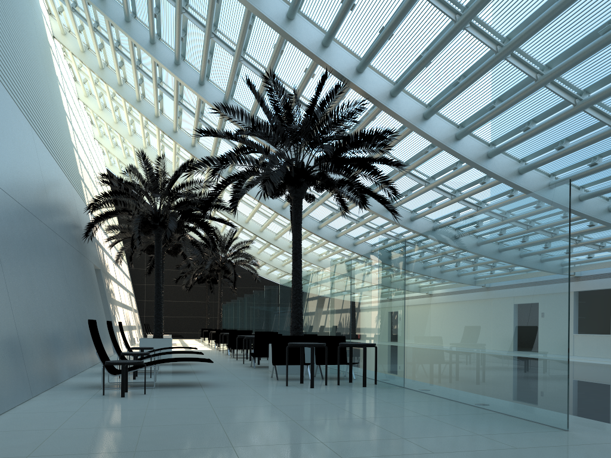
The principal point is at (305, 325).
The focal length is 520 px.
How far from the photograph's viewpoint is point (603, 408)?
7.32m

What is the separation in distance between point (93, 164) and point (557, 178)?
23.9 m

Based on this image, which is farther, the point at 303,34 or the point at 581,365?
the point at 581,365

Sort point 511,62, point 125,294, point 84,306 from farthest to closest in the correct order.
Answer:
point 125,294, point 84,306, point 511,62

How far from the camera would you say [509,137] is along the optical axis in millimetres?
12458

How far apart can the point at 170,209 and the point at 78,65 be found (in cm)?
1244

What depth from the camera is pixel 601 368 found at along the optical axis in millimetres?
15068

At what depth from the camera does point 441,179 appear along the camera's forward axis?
49.4 feet

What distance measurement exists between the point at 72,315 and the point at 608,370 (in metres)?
13.9

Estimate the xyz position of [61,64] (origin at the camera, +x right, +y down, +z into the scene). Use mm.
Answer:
(-10506, -11257, 22369)

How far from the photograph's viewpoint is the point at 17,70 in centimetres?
1182

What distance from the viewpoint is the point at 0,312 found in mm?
6865

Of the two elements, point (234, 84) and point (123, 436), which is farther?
point (234, 84)

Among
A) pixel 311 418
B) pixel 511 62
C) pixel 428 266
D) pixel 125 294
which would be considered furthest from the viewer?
pixel 125 294

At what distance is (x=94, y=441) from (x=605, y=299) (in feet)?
80.0

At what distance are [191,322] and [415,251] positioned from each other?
34.3 m

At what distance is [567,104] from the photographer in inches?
418

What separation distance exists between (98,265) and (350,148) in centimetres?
1211

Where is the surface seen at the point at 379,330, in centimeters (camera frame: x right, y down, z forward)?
(130, 9, 913)

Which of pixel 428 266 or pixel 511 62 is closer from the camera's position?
pixel 428 266

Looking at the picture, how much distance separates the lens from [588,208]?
13658 millimetres

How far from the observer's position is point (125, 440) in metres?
4.80

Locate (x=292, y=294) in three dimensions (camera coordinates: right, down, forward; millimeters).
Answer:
(-301, -725, 12217)
